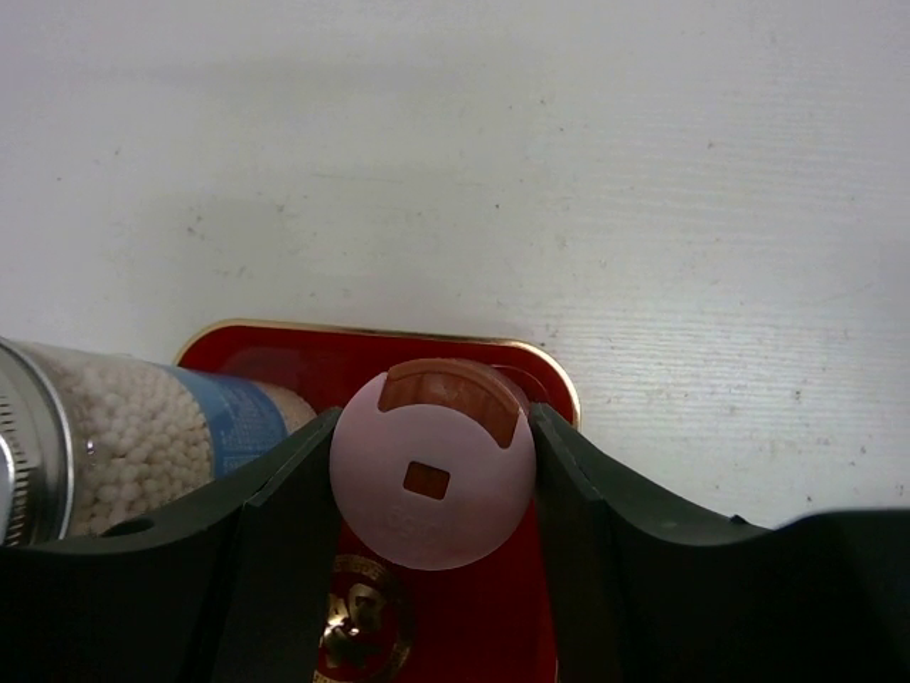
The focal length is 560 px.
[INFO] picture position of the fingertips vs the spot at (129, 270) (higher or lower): lower
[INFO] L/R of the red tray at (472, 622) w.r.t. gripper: right
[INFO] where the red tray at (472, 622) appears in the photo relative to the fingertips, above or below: below
